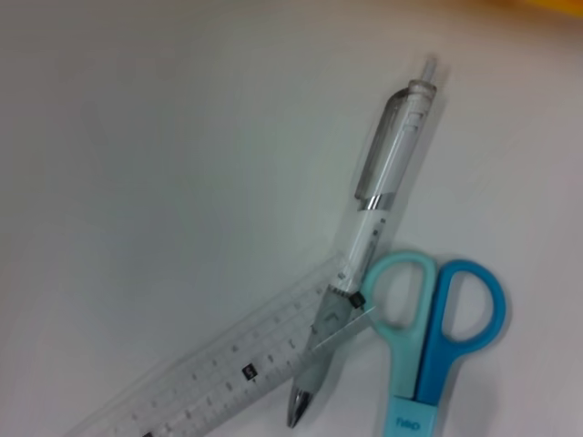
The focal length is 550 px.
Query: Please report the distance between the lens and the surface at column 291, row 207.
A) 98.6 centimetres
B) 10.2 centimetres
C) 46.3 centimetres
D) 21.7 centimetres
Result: D
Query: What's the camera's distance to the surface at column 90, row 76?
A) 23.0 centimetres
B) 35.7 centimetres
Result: A
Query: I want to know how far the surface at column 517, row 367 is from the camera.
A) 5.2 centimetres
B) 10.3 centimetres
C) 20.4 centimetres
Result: C
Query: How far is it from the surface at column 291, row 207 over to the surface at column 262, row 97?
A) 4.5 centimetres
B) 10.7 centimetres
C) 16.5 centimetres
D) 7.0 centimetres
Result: A
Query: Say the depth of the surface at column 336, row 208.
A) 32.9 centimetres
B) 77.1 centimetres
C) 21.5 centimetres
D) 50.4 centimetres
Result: C
